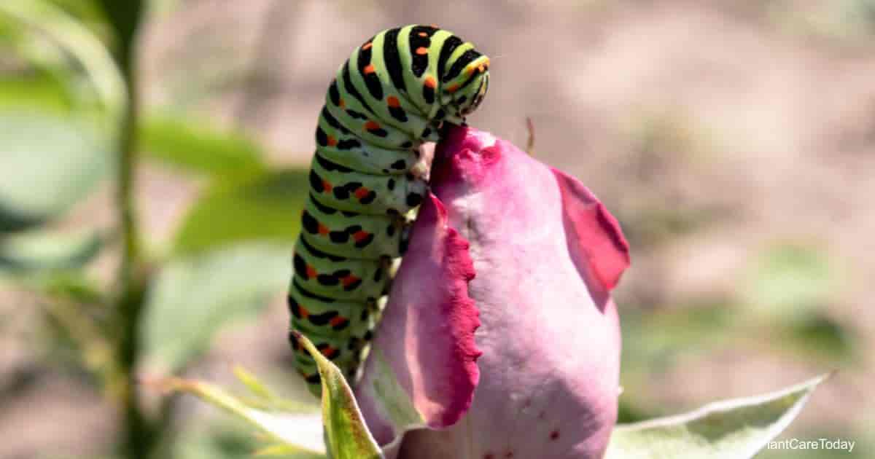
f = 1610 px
Tell me the distance from the viewpoint to the pink petal near x=424, y=335. About 14.5cm.
Is the spot at x=470, y=147 less than 6.8cm away from where the picture was taken? Yes or no? No.
If I'm looking through this camera, how far away is the spot at x=484, y=374? About 14.5cm.
What's the z-distance of the spot at x=353, y=137 from the camera? About 15.5cm.
Calculate the distance from the spot at x=470, y=147 to the pink petal near x=424, y=335. About 1.8cm.
